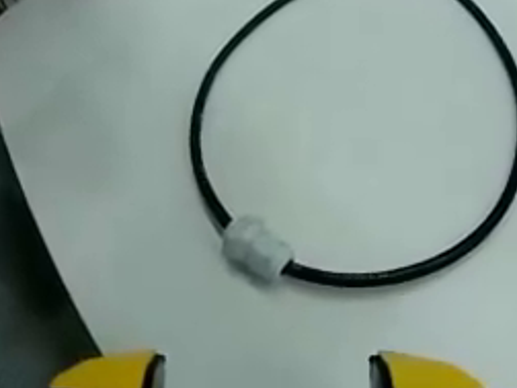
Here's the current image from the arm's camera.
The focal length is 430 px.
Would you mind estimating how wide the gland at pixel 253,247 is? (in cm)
2.3 cm

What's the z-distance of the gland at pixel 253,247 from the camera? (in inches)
7.4 in

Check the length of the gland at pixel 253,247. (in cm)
3.4 cm

